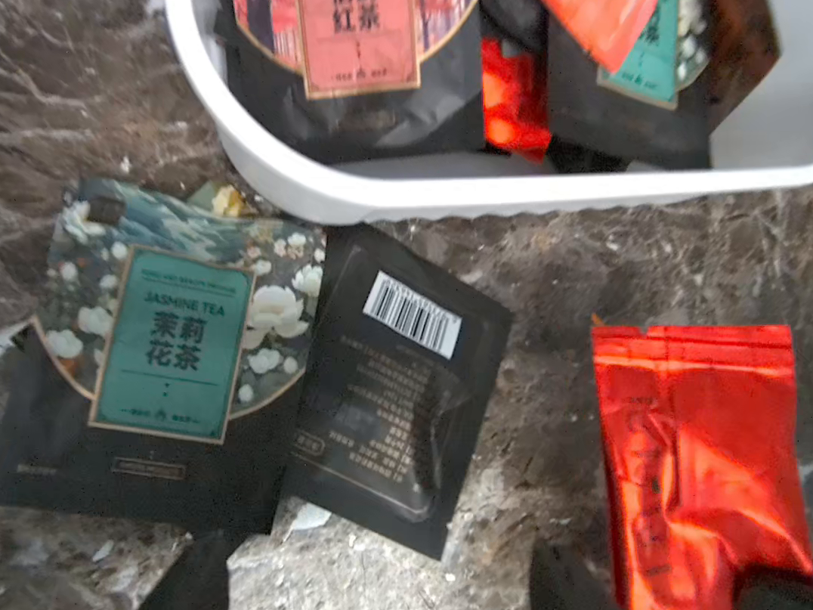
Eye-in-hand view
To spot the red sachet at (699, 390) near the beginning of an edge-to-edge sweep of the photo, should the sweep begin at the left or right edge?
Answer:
Right.
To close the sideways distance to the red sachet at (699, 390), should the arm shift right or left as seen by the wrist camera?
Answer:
Right.
